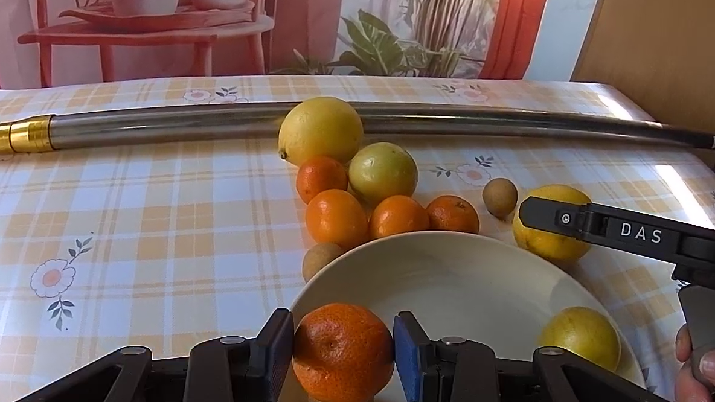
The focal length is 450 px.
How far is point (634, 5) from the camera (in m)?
0.548
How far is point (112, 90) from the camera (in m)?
0.411
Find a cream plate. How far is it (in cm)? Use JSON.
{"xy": [477, 288], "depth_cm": 25.8}
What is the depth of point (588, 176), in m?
0.383
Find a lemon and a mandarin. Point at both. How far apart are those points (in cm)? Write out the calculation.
Lemon: pixel (320, 125), depth ≈ 30.8 cm
Mandarin: pixel (343, 346), depth ≈ 13.4 cm
Offset in the image plane ≈ 10.2 cm
Depth offset = 30.8 − 13.4 = 17.4 cm
Straight-line distance = √(offset in the image plane² + depth offset²) = √(10.2² + 17.4²) = 20.2 cm
